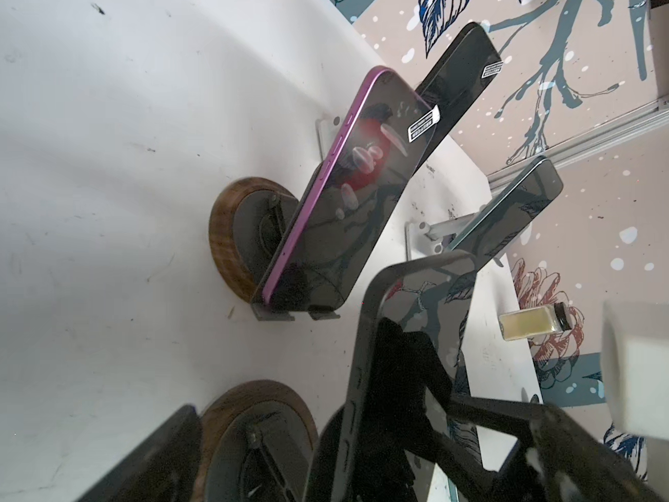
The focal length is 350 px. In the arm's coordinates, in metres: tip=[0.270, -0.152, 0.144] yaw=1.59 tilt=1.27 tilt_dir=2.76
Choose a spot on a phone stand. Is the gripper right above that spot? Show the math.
Phone stand: at (249, 395)
Spot straight below the gripper: (145, 442)
Offset right in the image: about 0.047 m
Offset up in the image: about 0.024 m
Image right, in the arm's axes = (cos(yaw), sin(yaw)) = (cos(1.59), sin(1.59)) = (-0.019, 1.000)
Image up, in the arm's axes = (-sin(yaw), cos(yaw)) = (-1.000, -0.019)
Move = offset right * image right + offset up * image up = 0.047 * (-0.019, 1.000) + 0.024 * (-1.000, -0.019) = (-0.025, 0.047) m
Goal = tip + move = (0.270, -0.152) + (-0.025, 0.047) = (0.245, -0.105) m
Length of the move = sqrt((-0.025)^2 + 0.047^2) = 0.053 m
Lined up (within 0.02 m)? 0.053 >= 0.02, so no
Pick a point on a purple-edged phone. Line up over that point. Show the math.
Purple-edged phone: at (356, 187)
Spot straight below the gripper: (145, 442)
Offset right in the image: about 0.036 m
Offset up in the image: about 0.119 m
Image right, in the arm's axes = (cos(yaw), sin(yaw)) = (cos(1.59), sin(1.59)) = (-0.019, 1.000)
Image up, in the arm's axes = (-sin(yaw), cos(yaw)) = (-1.000, -0.019)
Move = offset right * image right + offset up * image up = 0.036 * (-0.019, 1.000) + 0.119 * (-1.000, -0.019) = (-0.120, 0.034) m
Goal = tip + move = (0.270, -0.152) + (-0.120, 0.034) = (0.150, -0.118) m
Length of the move = sqrt((-0.120)^2 + 0.034^2) = 0.125 m
Lined up before the move (within 0.02 m)? 0.125 >= 0.02, so no
